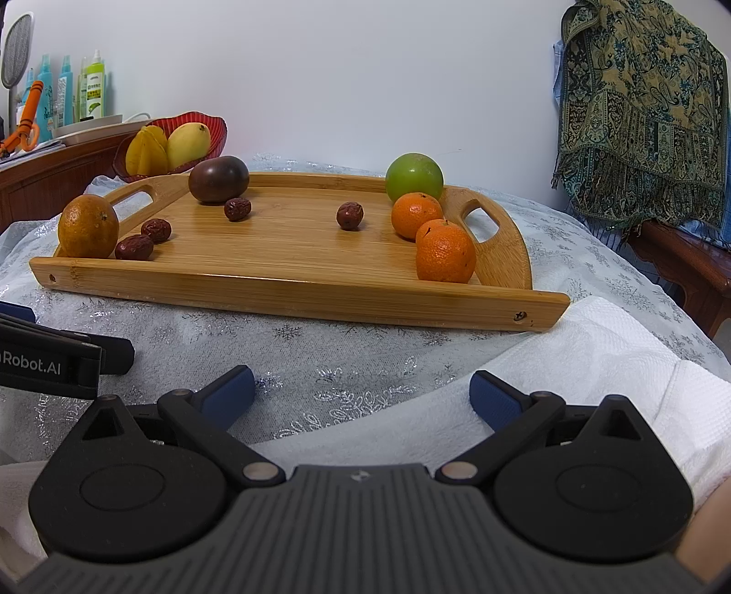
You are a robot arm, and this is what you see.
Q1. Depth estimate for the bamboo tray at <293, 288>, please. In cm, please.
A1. It's about 17 cm away.

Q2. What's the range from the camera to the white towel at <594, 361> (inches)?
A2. 6 in, roughly.

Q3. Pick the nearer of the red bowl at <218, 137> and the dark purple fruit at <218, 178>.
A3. That's the dark purple fruit.

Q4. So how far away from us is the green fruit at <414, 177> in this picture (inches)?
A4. Roughly 12 in.

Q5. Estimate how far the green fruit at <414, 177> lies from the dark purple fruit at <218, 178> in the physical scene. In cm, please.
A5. About 19 cm, straight-line.

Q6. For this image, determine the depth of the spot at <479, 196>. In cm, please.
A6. About 30 cm from the camera.

